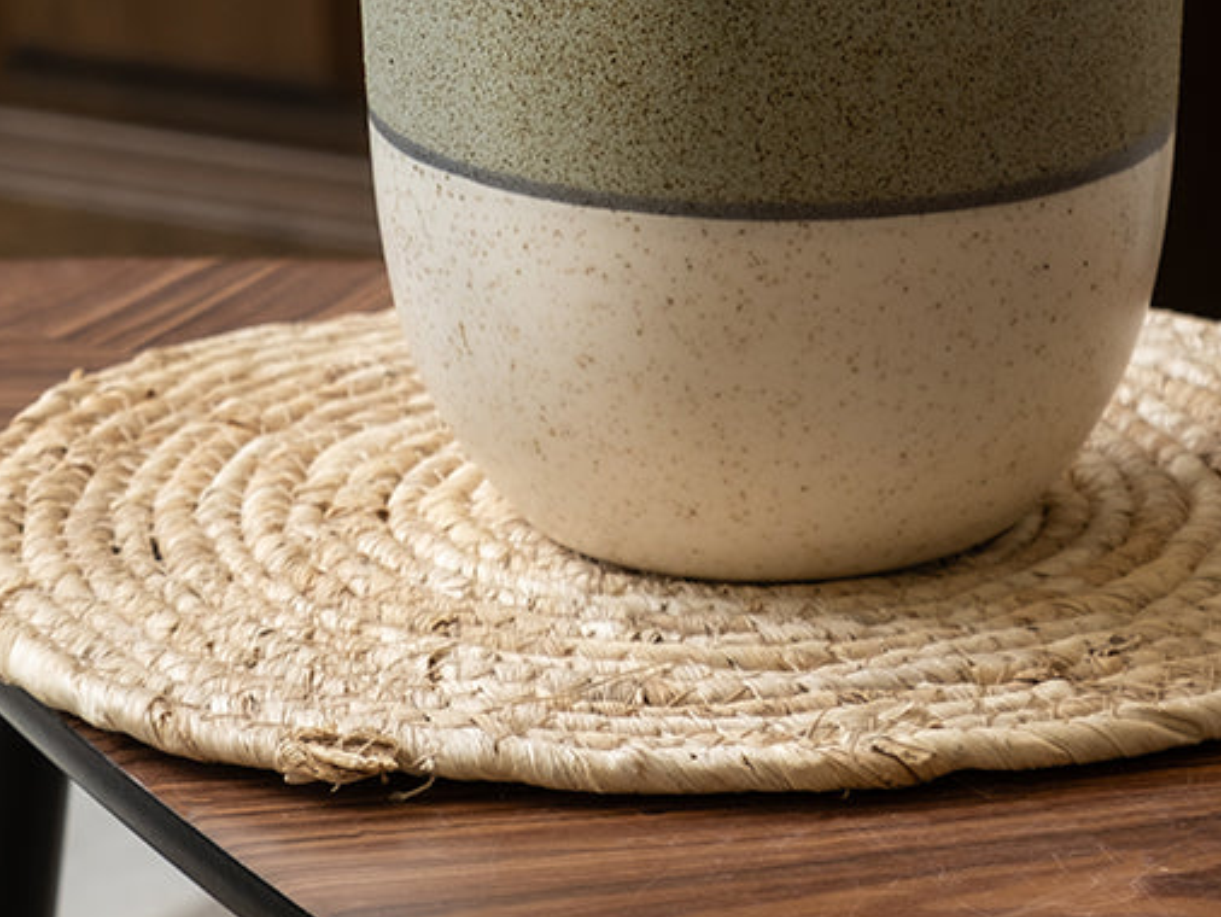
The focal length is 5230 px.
Tell me the distance between the camera and the round braided placemat. Answer in inches. Round it. Answer: ~37 in
